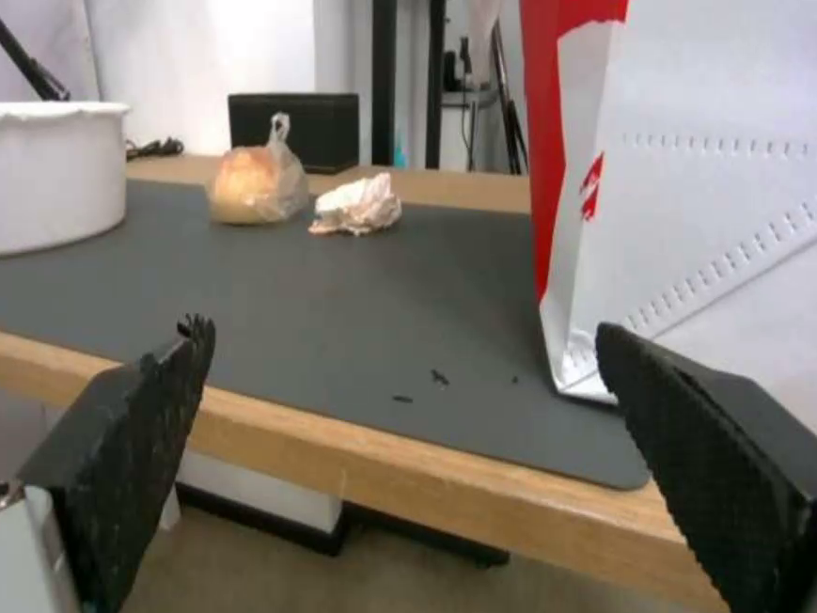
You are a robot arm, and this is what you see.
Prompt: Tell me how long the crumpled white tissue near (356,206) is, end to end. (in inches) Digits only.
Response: 3.6

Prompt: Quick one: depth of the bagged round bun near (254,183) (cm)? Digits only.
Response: 48.2

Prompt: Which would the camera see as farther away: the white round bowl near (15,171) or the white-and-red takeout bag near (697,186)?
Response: white round bowl

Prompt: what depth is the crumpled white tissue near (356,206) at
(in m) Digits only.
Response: 0.465

